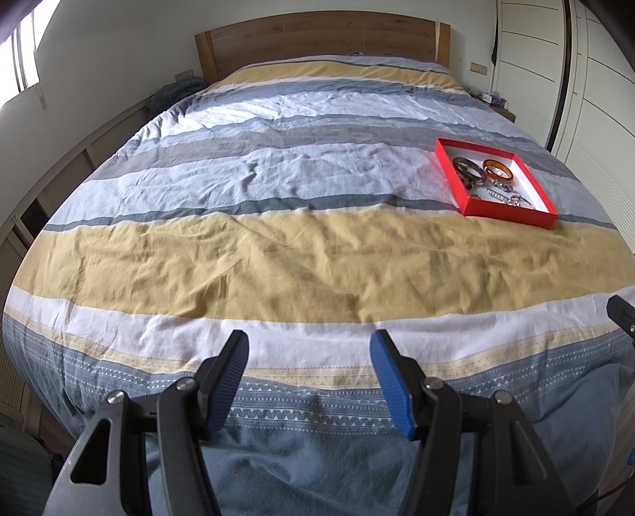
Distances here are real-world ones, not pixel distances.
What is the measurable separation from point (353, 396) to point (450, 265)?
0.605 feet

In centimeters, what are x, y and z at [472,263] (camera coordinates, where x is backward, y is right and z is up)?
(-26.7, 18.8, -0.5)

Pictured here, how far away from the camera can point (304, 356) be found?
0.21 m

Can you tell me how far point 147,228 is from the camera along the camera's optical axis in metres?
0.34

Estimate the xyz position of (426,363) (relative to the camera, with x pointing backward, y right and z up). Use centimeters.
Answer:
(-19.5, 9.7, -9.2)

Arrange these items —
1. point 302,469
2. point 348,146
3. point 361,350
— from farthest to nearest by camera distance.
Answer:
point 348,146 → point 361,350 → point 302,469

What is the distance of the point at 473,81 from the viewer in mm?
1416

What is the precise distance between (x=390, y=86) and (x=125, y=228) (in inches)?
46.64

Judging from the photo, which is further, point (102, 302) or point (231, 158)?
point (231, 158)

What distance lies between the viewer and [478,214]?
12.86 inches

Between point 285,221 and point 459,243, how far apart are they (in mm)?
236

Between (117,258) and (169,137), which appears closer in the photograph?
(117,258)

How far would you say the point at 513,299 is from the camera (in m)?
0.24

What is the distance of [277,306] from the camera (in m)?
0.25

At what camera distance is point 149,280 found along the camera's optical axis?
27.9 cm

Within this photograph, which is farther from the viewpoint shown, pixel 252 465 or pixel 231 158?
pixel 231 158

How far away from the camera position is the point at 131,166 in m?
0.53

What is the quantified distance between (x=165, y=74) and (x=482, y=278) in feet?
7.83

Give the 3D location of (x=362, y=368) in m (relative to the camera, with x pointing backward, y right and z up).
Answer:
(-0.197, 0.038, -0.092)

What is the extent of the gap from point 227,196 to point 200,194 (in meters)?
0.06

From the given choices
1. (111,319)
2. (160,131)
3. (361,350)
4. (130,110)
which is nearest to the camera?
(361,350)

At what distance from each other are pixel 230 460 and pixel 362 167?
0.45 meters

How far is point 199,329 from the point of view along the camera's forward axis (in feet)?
0.78
